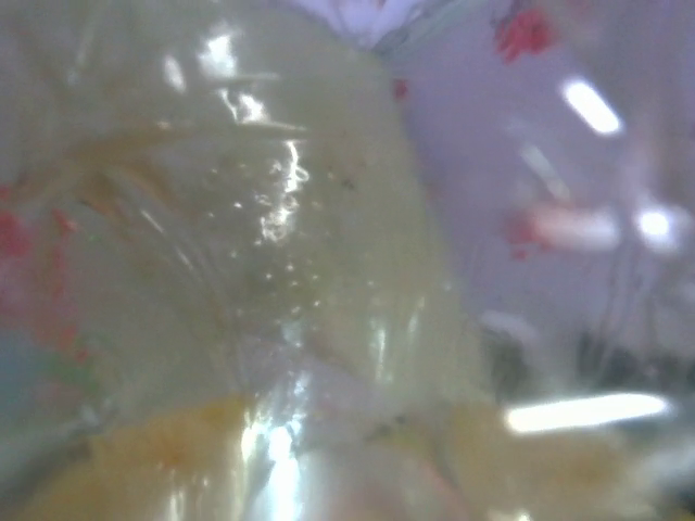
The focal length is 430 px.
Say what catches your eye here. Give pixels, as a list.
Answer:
- clear bottle (272,271)

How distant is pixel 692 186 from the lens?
51.2 cm

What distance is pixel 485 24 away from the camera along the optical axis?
62.2cm

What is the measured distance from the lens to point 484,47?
24.77 inches

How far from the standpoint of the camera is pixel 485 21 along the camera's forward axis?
0.62 m

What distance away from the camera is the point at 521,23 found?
59.7 centimetres

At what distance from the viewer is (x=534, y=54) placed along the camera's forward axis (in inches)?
23.49
